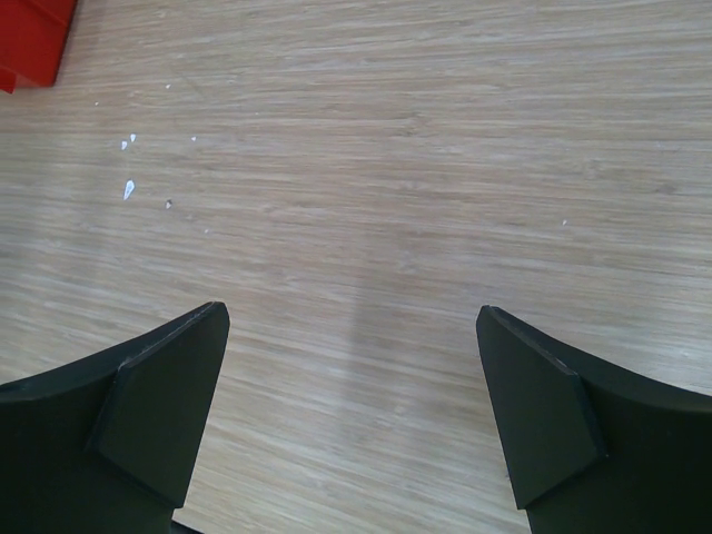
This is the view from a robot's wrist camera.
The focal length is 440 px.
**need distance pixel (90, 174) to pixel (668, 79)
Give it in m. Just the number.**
0.417

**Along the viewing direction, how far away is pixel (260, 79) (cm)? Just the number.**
31.9

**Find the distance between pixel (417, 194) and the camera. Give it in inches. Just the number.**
10.3

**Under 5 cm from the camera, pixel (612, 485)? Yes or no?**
no

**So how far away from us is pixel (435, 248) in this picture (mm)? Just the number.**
253

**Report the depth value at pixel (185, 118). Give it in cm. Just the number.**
34.0

